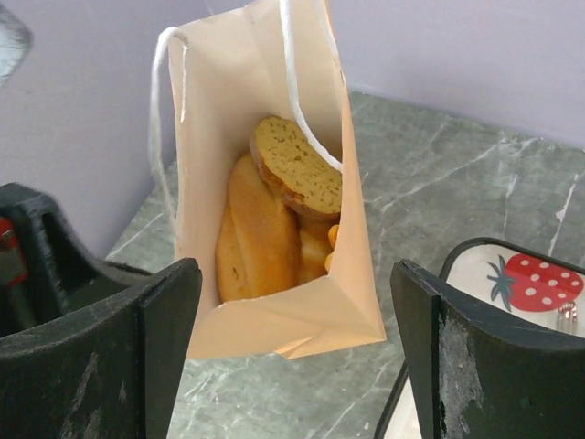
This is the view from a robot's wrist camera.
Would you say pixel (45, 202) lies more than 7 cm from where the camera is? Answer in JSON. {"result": true}
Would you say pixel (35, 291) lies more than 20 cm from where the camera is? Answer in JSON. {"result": false}
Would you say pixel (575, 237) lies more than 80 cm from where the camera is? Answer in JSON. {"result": false}
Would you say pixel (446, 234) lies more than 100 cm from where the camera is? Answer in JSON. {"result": false}
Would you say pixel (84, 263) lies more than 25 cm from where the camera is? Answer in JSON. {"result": false}
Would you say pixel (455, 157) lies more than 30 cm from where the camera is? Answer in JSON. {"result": true}
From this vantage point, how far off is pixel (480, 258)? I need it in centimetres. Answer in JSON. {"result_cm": 42.1}
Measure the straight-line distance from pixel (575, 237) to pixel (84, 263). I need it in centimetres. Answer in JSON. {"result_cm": 45.7}
